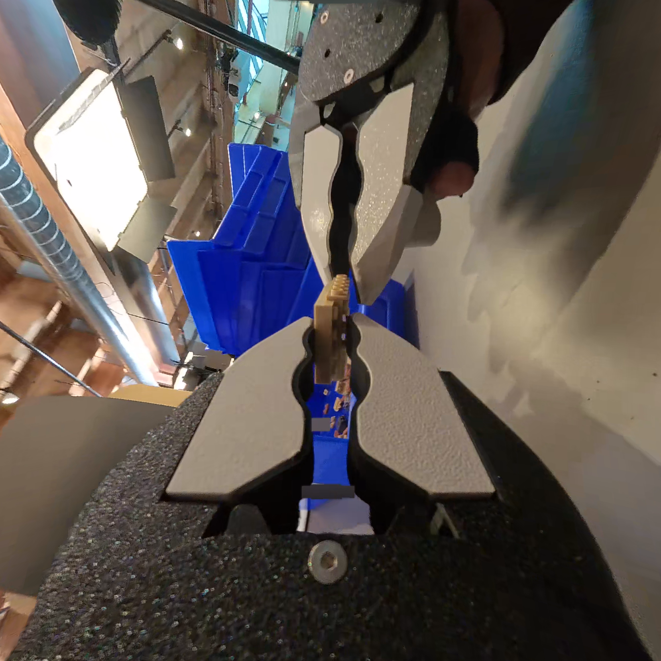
**What is the depth value of the spot at x=392, y=373, in centimeters? Just the number.**
9.3

**Which one is deeper in the image, the spot at x=456, y=412 or the spot at x=577, y=19?**
spot at x=577, y=19

**Of the spot at x=493, y=577 and the spot at x=295, y=73, which lies nearer to the camera?**
spot at x=493, y=577

**Can you tell how far the spot at x=26, y=92 is from the camera, in centimeters? Just the number.**
204.6

**Does the gap between the lens and the spot at x=485, y=256 exceed 10 centimetres?**
yes

**Please compute the straight-line distance between the spot at x=485, y=256 and the spot at x=493, y=577. I need it in centimeters. Just the number.**
20.8

